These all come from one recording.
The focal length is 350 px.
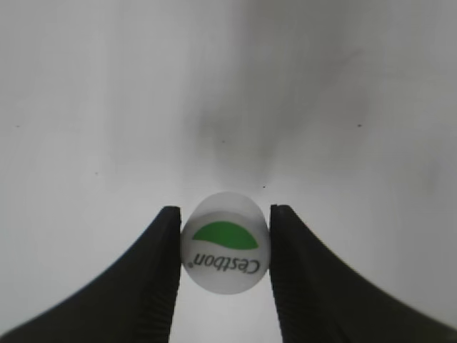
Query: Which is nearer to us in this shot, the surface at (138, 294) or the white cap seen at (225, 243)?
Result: the surface at (138, 294)
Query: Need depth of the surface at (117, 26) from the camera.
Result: ~14.8 cm
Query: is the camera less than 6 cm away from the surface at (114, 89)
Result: no
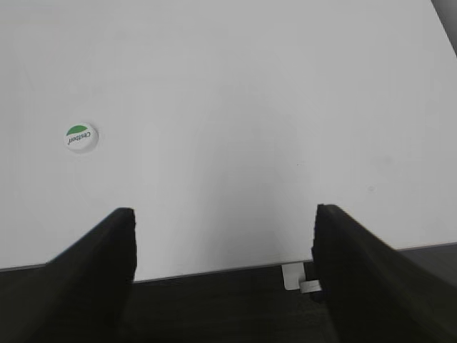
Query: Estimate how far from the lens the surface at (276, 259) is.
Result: ~31.8 cm
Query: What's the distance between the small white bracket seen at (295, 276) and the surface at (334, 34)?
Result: ~27.9 cm
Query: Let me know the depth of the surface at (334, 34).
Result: ~41.6 cm
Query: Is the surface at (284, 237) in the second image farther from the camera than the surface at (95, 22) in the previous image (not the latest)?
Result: yes
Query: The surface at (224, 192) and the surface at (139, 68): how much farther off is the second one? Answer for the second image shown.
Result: ~5.2 cm
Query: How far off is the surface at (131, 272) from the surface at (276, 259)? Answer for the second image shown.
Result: ~22.3 cm
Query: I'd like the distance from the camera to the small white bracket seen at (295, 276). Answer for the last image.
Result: ~35.5 cm
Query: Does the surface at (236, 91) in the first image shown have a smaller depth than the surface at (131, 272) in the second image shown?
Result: no
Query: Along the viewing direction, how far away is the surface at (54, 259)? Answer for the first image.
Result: ~17.7 cm
